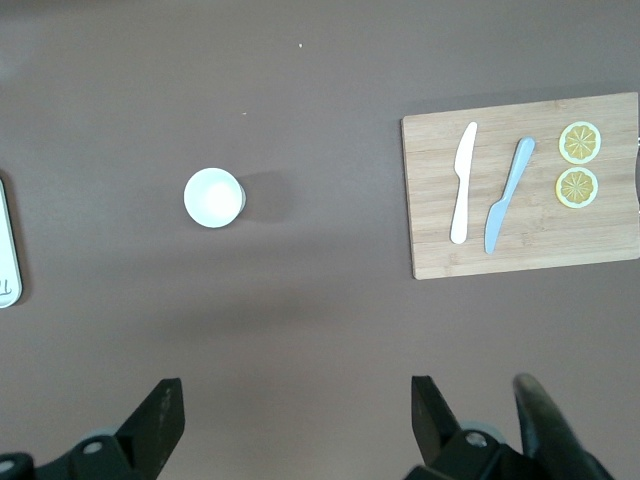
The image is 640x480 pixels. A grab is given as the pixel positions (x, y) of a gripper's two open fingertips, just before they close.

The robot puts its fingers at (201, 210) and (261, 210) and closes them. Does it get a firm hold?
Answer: No

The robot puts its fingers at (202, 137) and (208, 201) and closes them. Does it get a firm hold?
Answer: No

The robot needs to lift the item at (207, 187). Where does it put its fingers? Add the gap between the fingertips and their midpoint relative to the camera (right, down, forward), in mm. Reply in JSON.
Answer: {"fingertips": [[220, 230], [221, 165]], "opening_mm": 90, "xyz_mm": [-140, -60, 536]}

